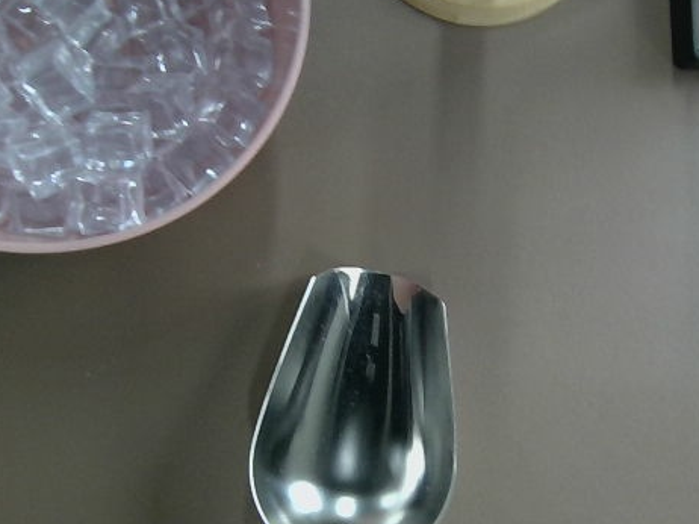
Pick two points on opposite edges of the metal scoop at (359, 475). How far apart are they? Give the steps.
Physical size ≈ 10.0 cm
Opposite edges: (250, 475), (453, 475)
Size in the image = 453 - 250 = 203 px
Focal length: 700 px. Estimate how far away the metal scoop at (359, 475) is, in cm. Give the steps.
Depth = focal length · physical size / size in the image = 700 · 10.0 / 203 = 34.5 cm
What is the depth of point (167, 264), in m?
0.355
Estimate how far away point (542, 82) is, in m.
0.394
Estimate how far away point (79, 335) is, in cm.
34.6
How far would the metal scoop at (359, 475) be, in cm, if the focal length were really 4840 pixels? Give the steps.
Depth = focal length · physical size / size in the image = 4840 · 10.0 / 203 = 238.4 cm
